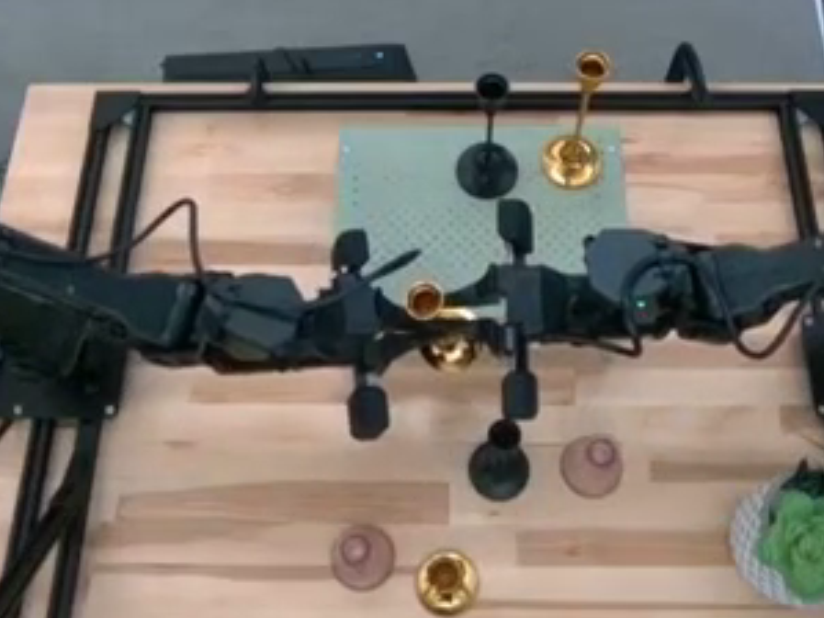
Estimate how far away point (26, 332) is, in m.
0.868
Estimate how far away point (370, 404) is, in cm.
72.9
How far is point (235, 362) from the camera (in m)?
0.744
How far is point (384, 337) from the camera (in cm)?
75.5
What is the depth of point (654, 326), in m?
0.742
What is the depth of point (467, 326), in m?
0.766
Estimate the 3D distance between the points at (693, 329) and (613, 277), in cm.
9.6
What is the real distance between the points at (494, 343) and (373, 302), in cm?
11.6
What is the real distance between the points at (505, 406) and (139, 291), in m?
0.323
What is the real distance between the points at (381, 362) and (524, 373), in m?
0.123
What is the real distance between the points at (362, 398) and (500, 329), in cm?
13.1
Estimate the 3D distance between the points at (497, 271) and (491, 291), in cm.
2.1
